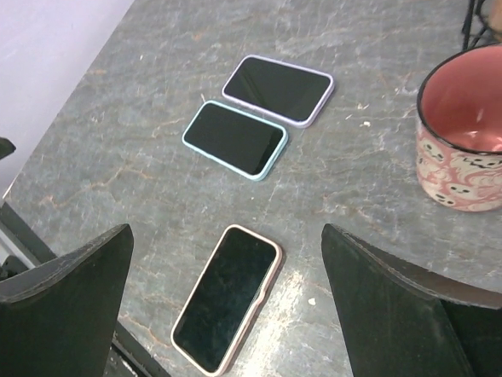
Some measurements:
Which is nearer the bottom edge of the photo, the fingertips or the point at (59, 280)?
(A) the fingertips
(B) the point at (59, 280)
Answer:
(B) the point at (59, 280)
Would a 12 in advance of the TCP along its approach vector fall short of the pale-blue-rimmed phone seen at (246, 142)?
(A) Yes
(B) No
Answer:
(B) No
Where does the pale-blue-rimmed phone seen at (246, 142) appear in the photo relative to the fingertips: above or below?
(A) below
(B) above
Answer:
(B) above
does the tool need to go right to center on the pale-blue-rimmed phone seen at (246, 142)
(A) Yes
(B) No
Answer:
(A) Yes
